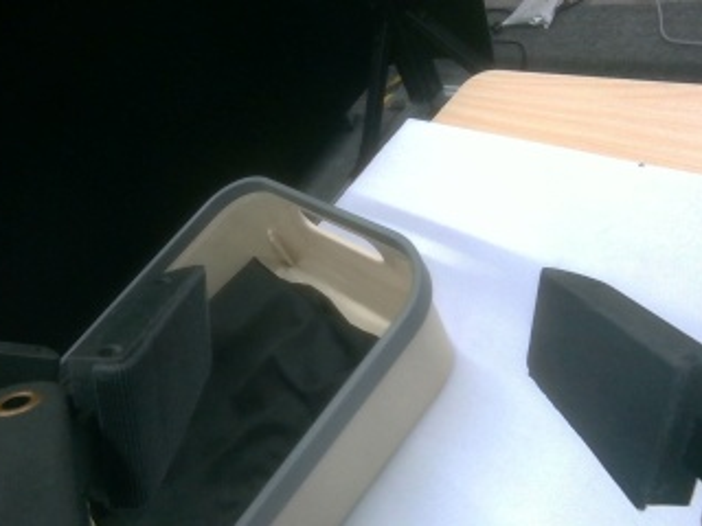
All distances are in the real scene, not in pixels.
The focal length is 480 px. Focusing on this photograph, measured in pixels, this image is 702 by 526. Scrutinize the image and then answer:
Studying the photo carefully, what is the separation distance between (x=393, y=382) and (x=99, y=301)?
1.04 m

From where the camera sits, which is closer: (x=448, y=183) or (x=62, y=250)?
(x=448, y=183)

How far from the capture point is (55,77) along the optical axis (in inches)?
34.56

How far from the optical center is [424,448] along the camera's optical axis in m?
0.27

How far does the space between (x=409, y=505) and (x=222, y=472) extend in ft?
0.37

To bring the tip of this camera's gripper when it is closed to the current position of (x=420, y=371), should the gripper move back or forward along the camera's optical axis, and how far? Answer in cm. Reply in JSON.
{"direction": "forward", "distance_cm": 13.6}

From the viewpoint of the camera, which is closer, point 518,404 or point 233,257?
point 518,404

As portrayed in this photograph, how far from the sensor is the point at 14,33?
80.8 cm

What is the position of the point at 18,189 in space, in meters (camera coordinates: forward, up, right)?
(0.894, 0.144, -0.650)

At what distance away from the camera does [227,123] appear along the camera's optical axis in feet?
3.98

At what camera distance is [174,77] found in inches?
41.54

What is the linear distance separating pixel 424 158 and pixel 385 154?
0.04 meters

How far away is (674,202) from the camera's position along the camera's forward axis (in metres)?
0.29

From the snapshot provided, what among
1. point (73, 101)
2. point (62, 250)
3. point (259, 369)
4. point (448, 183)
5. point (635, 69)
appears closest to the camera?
point (259, 369)

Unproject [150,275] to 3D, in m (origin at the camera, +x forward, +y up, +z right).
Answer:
(0.322, -0.008, -0.139)

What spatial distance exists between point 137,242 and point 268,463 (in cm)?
98.3

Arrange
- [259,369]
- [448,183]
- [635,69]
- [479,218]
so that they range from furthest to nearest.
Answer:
[635,69]
[448,183]
[479,218]
[259,369]

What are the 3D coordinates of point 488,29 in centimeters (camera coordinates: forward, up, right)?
(127.8, 62.0, 36.2)

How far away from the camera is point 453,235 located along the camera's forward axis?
34.3 cm

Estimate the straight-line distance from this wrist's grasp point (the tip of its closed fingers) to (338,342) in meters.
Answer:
0.18

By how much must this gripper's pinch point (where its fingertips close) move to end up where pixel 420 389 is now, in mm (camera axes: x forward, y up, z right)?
(145, -61, 34)

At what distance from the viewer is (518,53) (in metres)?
1.50

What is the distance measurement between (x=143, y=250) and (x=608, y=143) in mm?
1045

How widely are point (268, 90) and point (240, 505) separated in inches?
46.68

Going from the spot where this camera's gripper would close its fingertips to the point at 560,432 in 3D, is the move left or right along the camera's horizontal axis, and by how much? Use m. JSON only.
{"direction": "right", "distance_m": 0.101}

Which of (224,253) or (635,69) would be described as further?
(635,69)

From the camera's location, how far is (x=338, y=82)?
1.45 meters
